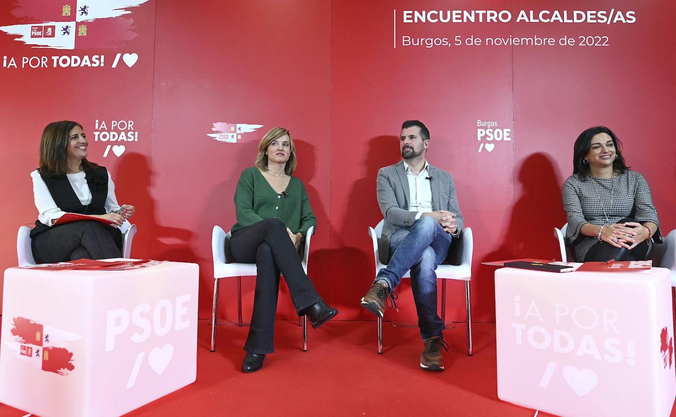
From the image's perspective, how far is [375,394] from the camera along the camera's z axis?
178 cm

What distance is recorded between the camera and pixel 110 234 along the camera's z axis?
247 cm

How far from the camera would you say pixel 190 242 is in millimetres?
3242

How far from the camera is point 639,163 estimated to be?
3.07 meters

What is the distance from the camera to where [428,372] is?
207 cm

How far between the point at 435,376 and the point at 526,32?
2.56 m

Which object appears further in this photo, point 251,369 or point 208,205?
point 208,205

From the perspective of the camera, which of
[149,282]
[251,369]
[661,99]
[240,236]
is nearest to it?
[149,282]

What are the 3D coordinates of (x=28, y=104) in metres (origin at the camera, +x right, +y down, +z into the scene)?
(-2.37, -0.80, 3.32)

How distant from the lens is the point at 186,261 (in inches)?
127

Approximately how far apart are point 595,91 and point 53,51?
4081 millimetres

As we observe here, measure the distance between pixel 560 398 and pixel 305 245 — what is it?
1517 mm

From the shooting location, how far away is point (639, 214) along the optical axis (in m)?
2.54

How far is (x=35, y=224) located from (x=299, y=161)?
5.57ft

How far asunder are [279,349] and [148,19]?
8.68ft

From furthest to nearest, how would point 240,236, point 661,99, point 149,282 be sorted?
1. point 661,99
2. point 240,236
3. point 149,282

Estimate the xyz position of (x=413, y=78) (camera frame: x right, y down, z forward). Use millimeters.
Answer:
(561, -967, 3215)

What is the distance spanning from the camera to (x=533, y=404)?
5.05 feet

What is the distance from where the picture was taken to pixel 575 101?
10.3ft

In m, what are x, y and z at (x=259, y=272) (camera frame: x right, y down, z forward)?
(-0.40, 0.33, 2.23)

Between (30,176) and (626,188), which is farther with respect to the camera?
(30,176)

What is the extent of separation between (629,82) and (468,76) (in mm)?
1135
